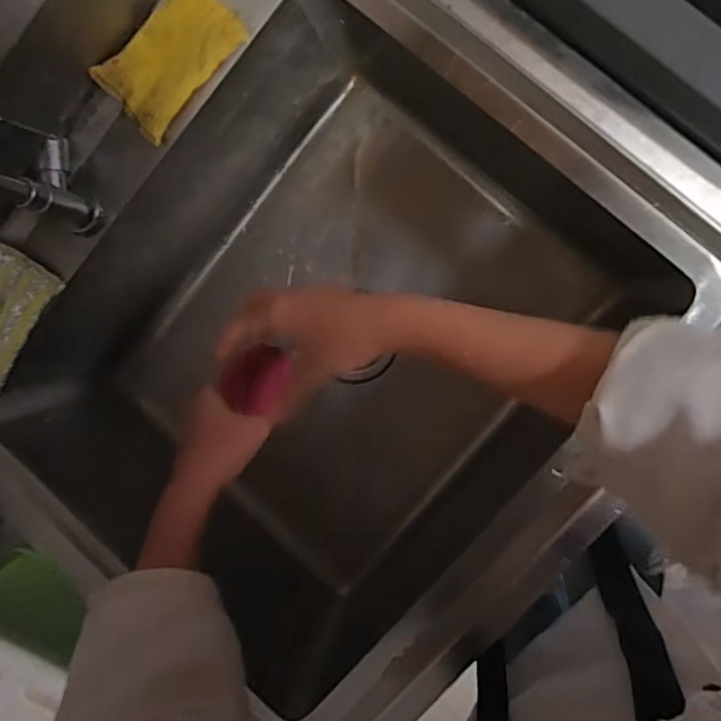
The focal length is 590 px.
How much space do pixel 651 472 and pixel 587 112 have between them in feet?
0.929

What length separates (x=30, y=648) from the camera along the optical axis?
0.693 meters

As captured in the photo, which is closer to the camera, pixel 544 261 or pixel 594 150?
pixel 594 150

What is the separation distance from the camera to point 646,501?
0.968 ft

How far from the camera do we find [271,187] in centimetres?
70.5

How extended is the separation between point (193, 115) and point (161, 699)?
431 mm

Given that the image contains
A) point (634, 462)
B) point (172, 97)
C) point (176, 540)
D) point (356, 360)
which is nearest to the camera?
point (634, 462)

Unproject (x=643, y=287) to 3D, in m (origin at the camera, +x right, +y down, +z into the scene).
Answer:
(0.307, -0.080, 0.628)

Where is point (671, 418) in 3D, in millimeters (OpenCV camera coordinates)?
(142, 26, 270)

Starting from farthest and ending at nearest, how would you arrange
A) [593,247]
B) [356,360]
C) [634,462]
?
[593,247], [356,360], [634,462]

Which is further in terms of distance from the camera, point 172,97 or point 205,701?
point 172,97

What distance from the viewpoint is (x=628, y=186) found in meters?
0.438

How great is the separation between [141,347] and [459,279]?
399 millimetres

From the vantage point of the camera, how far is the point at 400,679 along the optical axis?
0.518 m

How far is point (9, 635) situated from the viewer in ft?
2.274

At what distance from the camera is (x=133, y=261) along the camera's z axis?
2.171 ft

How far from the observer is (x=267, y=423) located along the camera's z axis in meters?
0.463

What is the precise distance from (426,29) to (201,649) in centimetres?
47.0

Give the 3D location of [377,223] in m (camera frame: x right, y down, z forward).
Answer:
(0.021, -0.166, 0.696)

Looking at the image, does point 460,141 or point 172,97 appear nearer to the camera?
point 172,97

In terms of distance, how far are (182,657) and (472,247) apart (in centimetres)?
49.4

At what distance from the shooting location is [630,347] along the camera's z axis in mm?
285

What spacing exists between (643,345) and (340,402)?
48.7 centimetres
